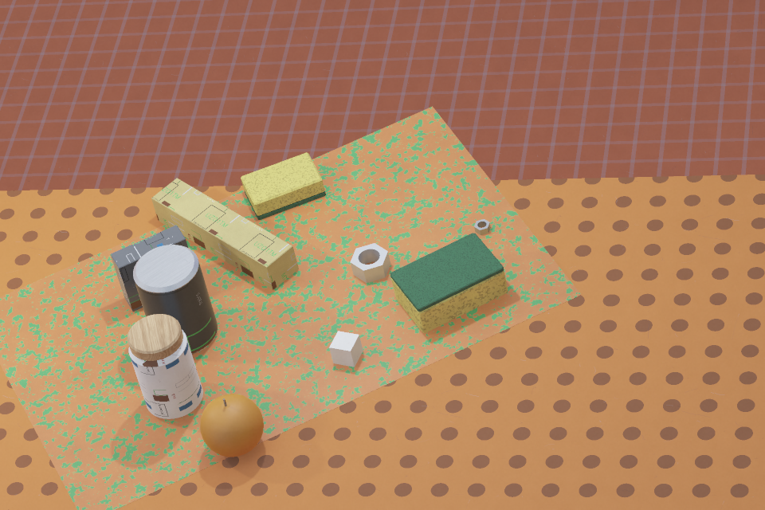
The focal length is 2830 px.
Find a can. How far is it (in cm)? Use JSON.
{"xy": [177, 292], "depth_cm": 309.1}
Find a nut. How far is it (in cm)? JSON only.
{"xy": [368, 256], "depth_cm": 321.5}
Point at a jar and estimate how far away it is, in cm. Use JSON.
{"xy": [164, 366], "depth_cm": 303.3}
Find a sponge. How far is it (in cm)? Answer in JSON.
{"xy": [283, 186], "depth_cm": 329.6}
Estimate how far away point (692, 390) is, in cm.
299.8
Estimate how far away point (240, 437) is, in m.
3.00
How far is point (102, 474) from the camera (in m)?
3.06
